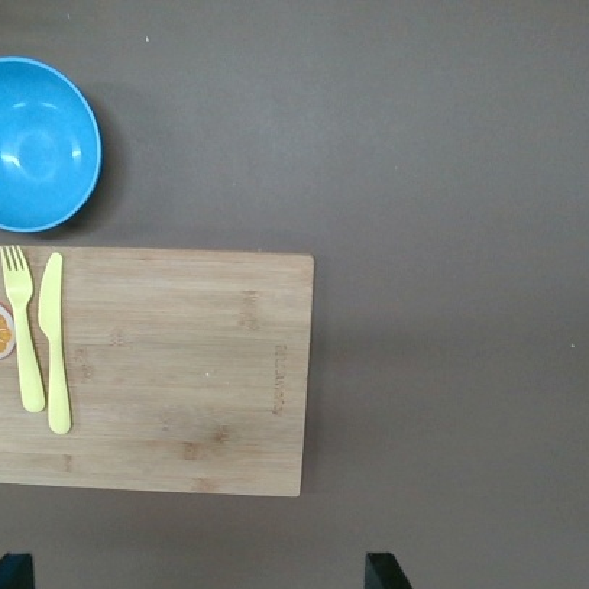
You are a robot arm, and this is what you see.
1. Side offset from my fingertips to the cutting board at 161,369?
Left by 6.2 centimetres.
